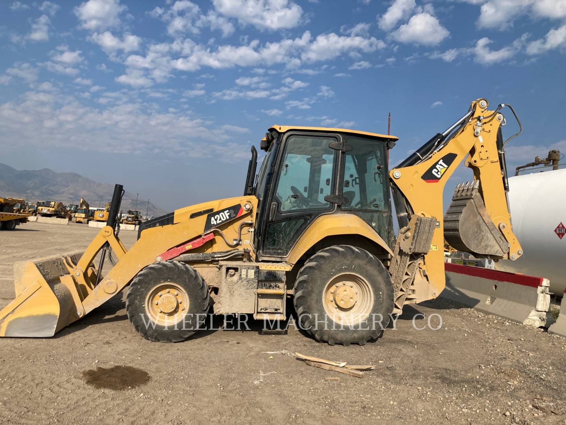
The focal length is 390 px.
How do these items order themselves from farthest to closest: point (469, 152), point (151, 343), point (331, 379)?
point (469, 152)
point (151, 343)
point (331, 379)

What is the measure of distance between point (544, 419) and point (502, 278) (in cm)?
406

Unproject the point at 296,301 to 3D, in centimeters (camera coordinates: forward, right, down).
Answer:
(492, 17, 111)

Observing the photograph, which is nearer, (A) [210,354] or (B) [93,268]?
(A) [210,354]

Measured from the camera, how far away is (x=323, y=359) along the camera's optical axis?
14.5ft

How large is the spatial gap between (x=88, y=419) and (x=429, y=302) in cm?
662

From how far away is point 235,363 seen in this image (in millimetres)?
4242

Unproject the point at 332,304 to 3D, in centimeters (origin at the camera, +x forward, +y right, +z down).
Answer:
(510, 64, 119)

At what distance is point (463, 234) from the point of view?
5.91m

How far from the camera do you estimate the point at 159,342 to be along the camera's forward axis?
4.82m

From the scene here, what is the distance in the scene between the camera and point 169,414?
10.2 feet

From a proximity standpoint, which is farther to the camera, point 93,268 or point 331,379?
point 93,268

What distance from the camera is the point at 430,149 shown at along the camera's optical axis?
6.02 meters

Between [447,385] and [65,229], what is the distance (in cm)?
2944

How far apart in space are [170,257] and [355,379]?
2.85 m

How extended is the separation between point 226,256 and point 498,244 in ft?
13.5

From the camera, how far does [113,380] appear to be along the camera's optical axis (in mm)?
3674

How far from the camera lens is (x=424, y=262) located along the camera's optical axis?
562 centimetres

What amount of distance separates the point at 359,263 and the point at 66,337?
3.74 metres

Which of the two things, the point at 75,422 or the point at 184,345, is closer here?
the point at 75,422

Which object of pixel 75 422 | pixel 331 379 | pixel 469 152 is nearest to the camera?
pixel 75 422

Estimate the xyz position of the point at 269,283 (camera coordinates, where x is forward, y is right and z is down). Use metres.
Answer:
(5.08, -0.17, 0.92)

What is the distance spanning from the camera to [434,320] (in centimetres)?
650
